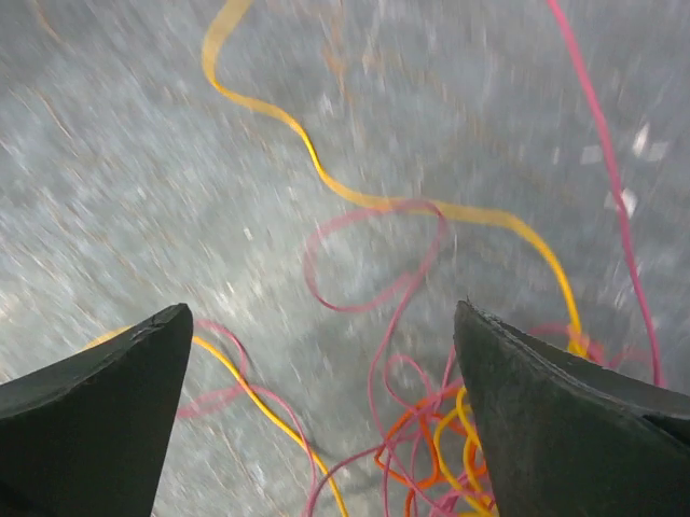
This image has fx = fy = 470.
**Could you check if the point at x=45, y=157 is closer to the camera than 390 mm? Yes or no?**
yes

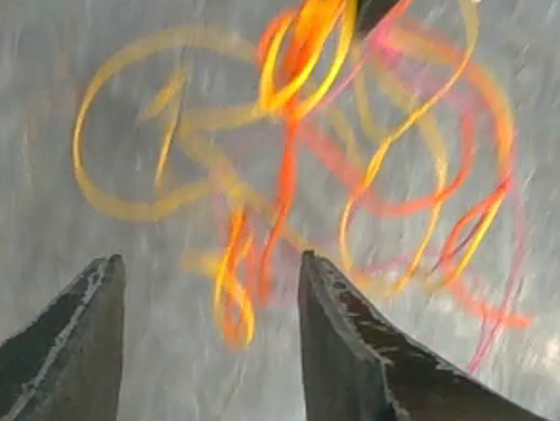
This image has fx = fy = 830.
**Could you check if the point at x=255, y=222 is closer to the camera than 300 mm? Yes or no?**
no

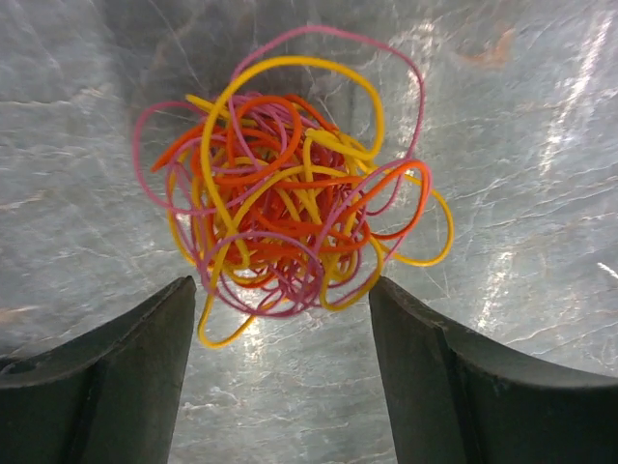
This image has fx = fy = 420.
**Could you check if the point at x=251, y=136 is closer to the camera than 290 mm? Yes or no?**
yes

